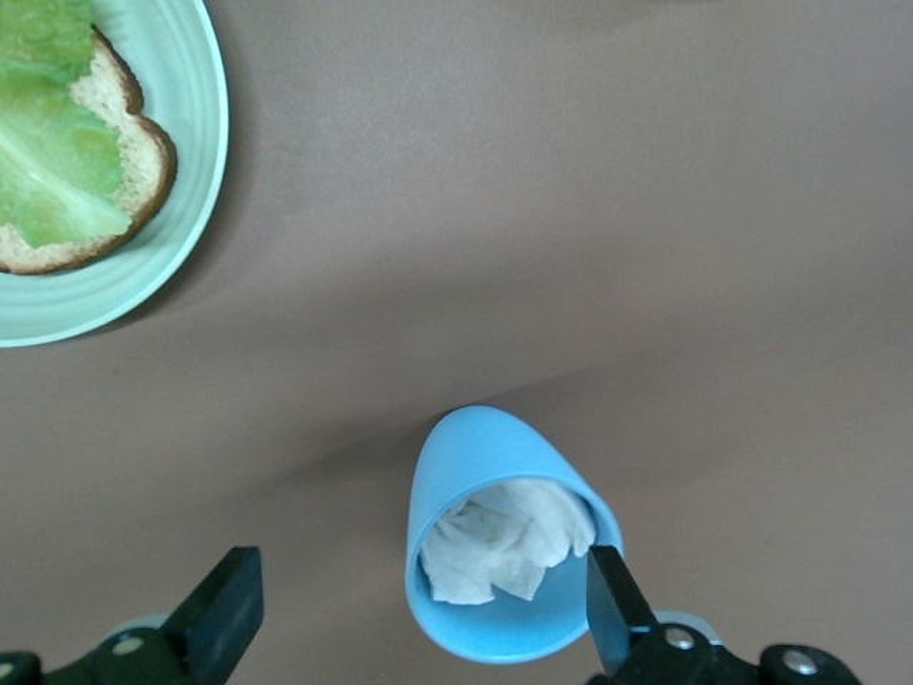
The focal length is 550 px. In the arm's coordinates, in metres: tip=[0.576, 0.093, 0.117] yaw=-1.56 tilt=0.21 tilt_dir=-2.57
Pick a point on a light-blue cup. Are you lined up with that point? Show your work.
Light-blue cup: at (480, 448)
Where the gripper would land: (421, 504)
Error right in the picture ≈ 0.024 m
Error up in the picture ≈ 0.007 m
Picture right, in the arm's axes = (cos(yaw), sin(yaw)) = (cos(-1.56), sin(-1.56)) = (0.011, -1.000)
Picture up, in the arm's axes = (-sin(yaw), cos(yaw)) = (1.000, 0.011)
Move = error right · picture right + error up · picture up = 0.024 · (0.011, -1.000) + 0.007 · (1.000, 0.011) = (0.007, -0.024) m
New position = tip + move = (0.576, 0.093) + (0.007, -0.024) = (0.583, 0.069) m
Distance to move = √(0.007² + (-0.024)²) = 0.025 m
Lined up (within 0.02 m)? 0.025 ≥ 0.02, so no
